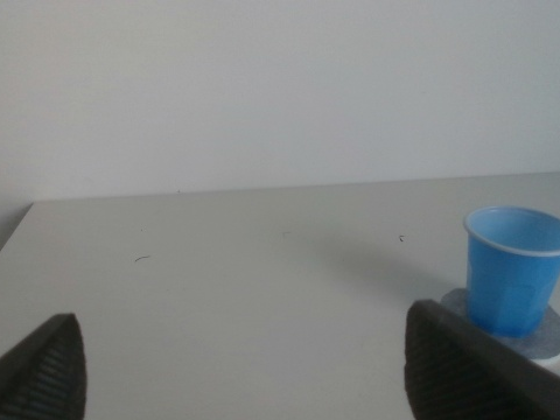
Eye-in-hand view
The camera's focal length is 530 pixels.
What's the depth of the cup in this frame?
0.388 m
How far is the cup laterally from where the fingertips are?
Right by 0.210 m
